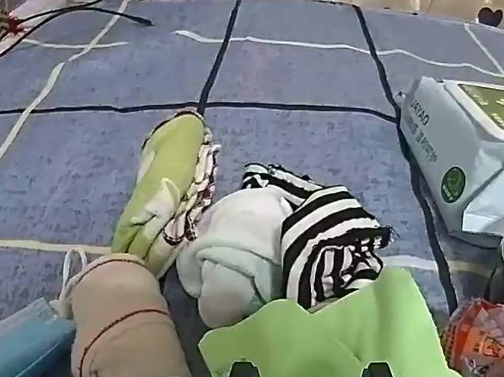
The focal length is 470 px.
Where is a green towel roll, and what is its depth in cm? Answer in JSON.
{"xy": [165, 190], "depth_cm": 22.0}
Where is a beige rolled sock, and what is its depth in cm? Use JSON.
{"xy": [126, 349], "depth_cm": 17.4}
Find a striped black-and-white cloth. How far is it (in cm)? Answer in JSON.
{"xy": [329, 239], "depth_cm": 20.5}
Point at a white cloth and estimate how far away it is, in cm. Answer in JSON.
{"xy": [237, 243], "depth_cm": 21.6}
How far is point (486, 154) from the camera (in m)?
0.26
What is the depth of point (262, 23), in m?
0.51
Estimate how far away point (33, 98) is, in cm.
36.4
